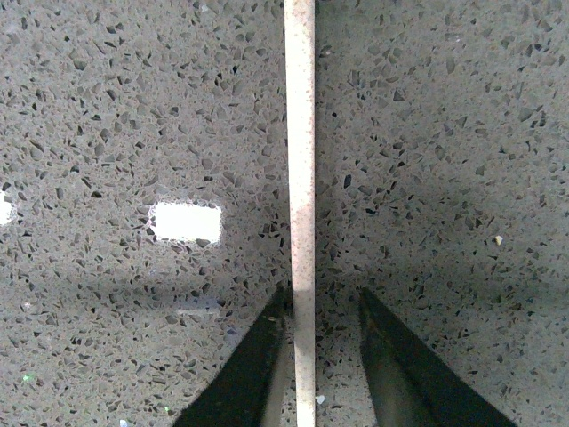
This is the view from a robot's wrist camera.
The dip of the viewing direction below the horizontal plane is 77°.
